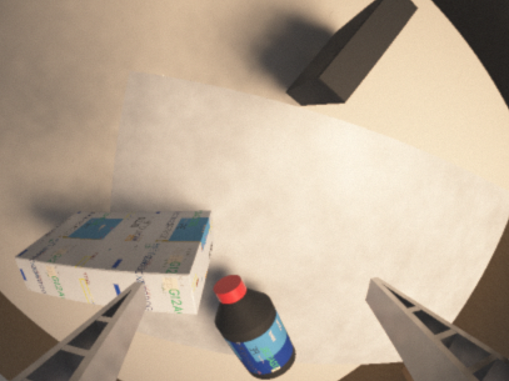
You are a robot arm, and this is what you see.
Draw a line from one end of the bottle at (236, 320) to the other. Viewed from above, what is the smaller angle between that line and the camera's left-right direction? 68 degrees
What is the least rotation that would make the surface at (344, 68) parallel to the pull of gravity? 90 degrees
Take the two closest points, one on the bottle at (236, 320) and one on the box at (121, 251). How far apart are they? 35 millimetres
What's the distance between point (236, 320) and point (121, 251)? 127 millimetres
